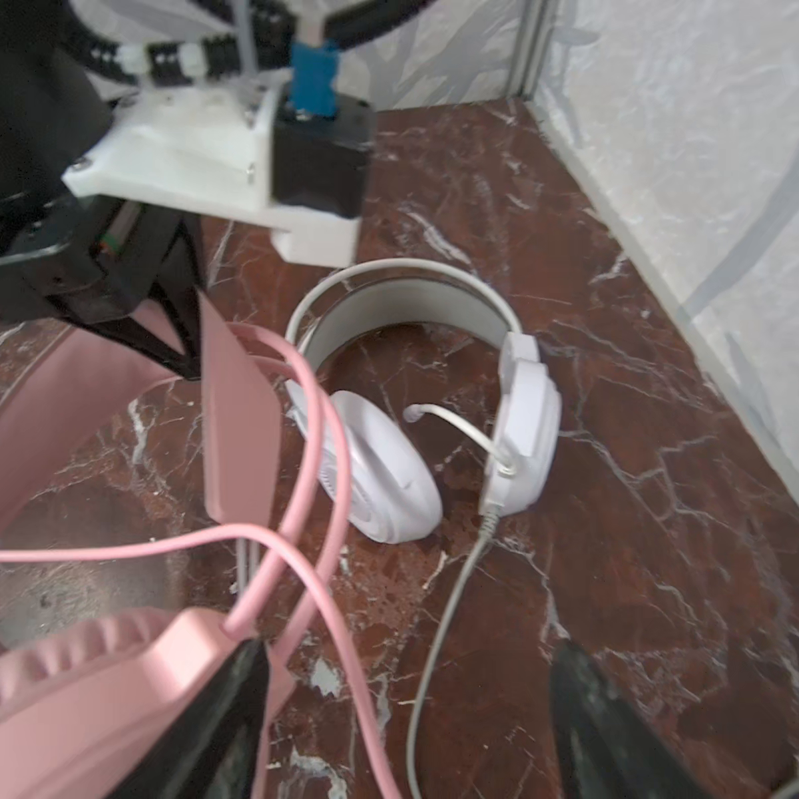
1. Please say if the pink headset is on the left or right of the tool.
left
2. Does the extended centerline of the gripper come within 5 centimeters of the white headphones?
No
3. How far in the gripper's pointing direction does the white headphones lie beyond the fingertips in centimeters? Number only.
13.1
